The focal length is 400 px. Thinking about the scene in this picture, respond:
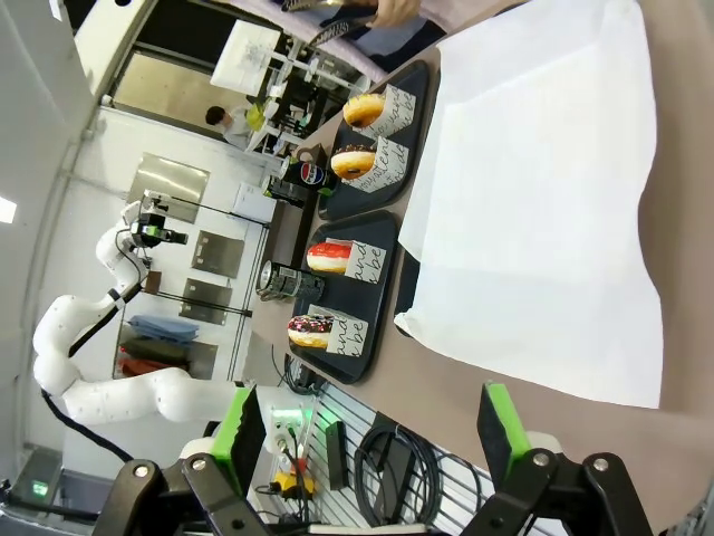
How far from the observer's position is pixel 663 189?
0.244 meters

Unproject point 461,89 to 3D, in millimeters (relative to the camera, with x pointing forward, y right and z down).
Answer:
(476, 134, -242)

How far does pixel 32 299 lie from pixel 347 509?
154.24 inches

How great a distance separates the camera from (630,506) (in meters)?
0.069

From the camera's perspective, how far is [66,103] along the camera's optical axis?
276.1cm

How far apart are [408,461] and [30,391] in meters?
4.298

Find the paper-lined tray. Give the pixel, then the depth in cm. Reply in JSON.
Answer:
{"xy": [536, 200], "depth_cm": 35.3}

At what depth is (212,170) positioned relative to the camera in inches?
152.53

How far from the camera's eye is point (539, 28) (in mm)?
360

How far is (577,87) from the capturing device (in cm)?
32.4

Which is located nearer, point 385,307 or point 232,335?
point 385,307

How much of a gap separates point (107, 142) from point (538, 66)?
4254mm

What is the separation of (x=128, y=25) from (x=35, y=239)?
233.0 cm

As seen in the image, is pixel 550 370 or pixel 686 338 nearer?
pixel 686 338

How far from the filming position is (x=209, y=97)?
3.800 metres

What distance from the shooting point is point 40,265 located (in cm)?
306.4

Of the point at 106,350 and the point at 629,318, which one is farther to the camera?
the point at 106,350

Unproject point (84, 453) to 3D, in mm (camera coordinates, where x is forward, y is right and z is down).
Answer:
(3247, -2864, 1861)
